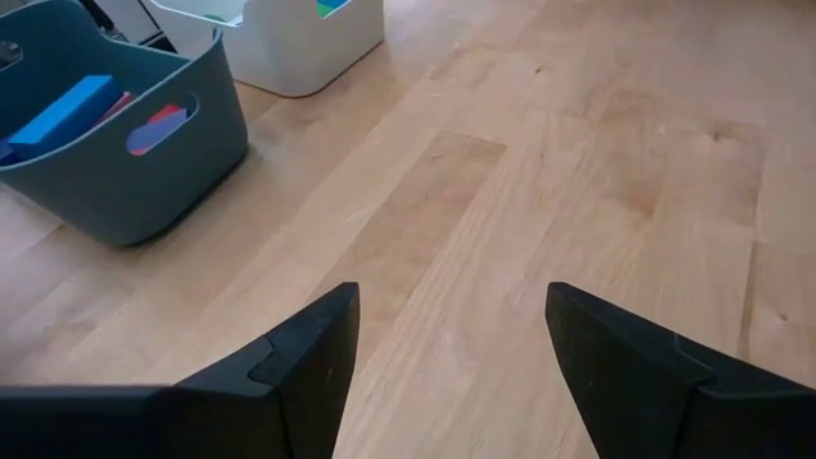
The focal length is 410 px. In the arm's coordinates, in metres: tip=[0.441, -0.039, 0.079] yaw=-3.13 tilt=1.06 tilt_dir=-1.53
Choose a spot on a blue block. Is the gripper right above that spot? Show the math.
Blue block: at (69, 116)
Going straight down, the gripper lands at: (446, 409)
Error right in the image ≈ -0.236 m
Error up in the image ≈ 0.175 m
Image right, in the arm's axes = (cos(yaw), sin(yaw)) = (cos(-3.13), sin(-3.13)) = (-1.000, -0.012)
Image up, in the arm's axes = (-sin(yaw), cos(yaw)) = (0.012, -1.000)
Move = error right · image right + error up · image up = -0.236 · (-1.000, -0.012) + 0.175 · (0.012, -1.000) = (0.238, -0.172) m
New position = tip + move = (0.441, -0.039) + (0.238, -0.172) = (0.679, -0.211) m
Distance to move = √(0.238² + (-0.172)²) = 0.294 m
Lined up (within 0.02 m)? 0.294 ≥ 0.02, so no
